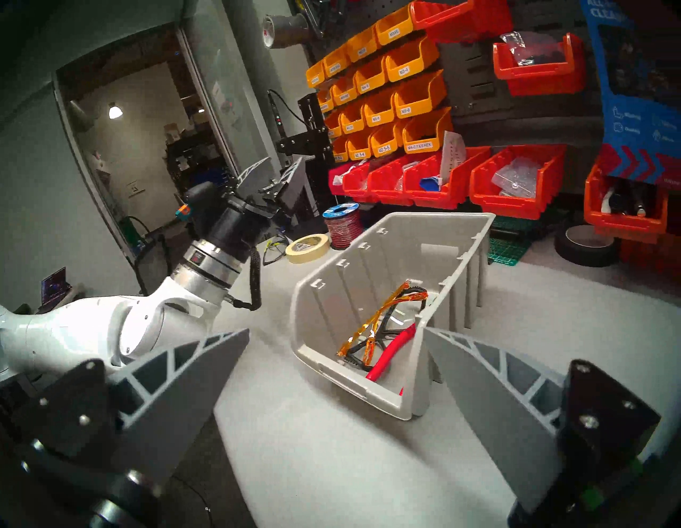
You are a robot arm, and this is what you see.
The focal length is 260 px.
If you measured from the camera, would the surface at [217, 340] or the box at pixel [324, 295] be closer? the surface at [217, 340]
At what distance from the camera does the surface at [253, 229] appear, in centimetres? ~33.4 centimetres
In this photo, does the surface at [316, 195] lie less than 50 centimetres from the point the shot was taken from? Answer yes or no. no
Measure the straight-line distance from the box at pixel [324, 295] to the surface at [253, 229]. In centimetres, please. ~12.9 centimetres
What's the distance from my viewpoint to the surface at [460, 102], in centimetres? ~48.3 centimetres
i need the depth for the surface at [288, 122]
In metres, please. ~1.281 metres
